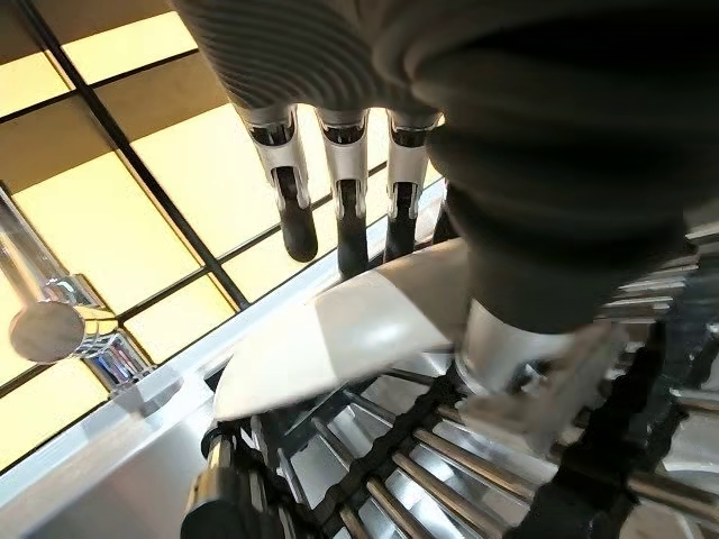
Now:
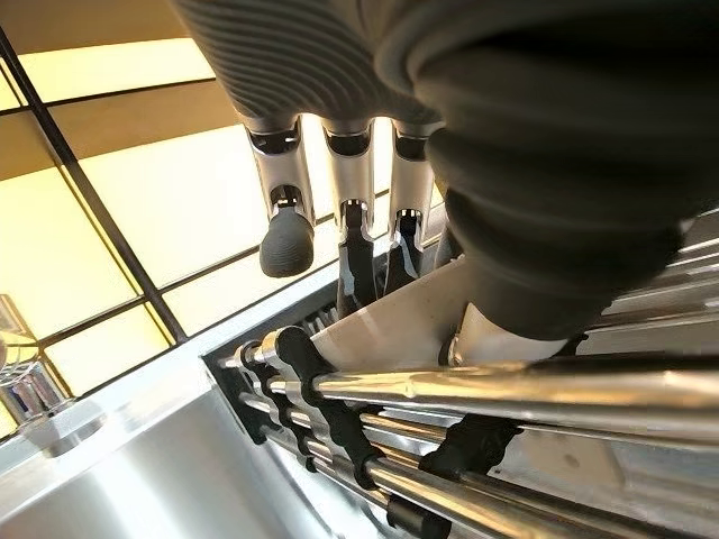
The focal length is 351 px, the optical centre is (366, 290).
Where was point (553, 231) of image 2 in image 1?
on the gripper
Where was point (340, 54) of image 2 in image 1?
on the gripper
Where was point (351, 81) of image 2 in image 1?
on the gripper
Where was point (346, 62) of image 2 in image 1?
on the gripper
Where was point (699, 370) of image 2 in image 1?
on the gripper
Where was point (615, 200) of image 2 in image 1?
on the gripper
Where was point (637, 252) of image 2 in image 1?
on the gripper
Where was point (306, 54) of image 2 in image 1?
on the gripper
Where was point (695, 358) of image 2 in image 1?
on the gripper
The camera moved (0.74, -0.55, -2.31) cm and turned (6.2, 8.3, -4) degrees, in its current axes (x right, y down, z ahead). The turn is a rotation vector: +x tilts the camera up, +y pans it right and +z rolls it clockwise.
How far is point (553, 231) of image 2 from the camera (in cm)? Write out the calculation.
Match in image 1: it moves with the camera, so can't triangulate
Estimated depth ≈ 5.0 cm
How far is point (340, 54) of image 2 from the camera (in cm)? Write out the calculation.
Match in image 1: it moves with the camera, so can't triangulate
Estimated depth ≈ 8.1 cm
